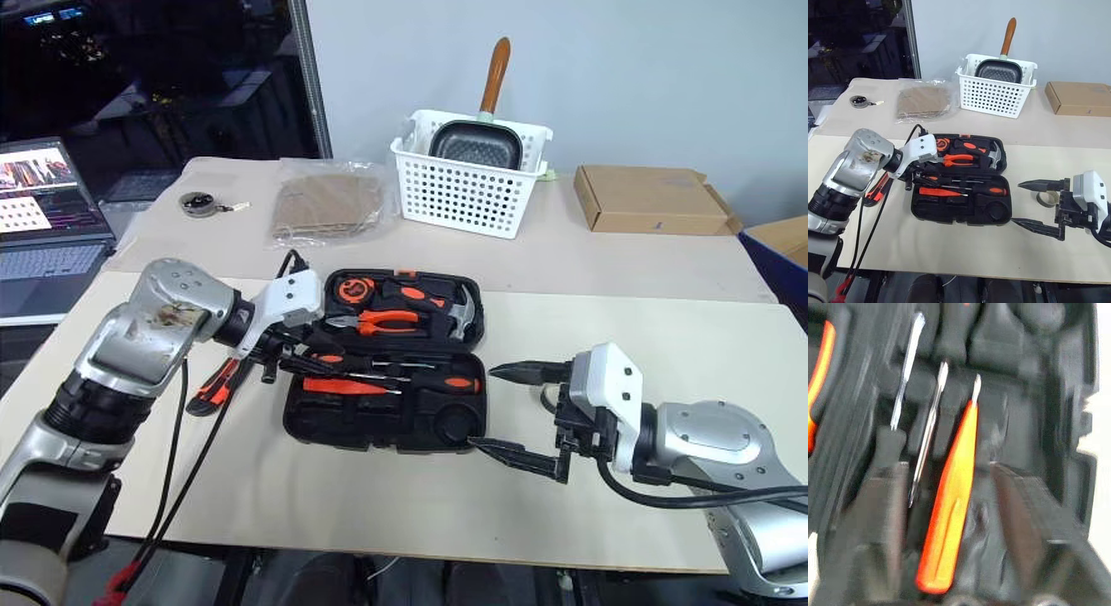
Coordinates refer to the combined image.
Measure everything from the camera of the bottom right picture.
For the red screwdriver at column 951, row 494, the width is 18 mm.
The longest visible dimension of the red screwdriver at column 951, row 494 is 110 mm.
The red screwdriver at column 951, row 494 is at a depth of 137 mm.
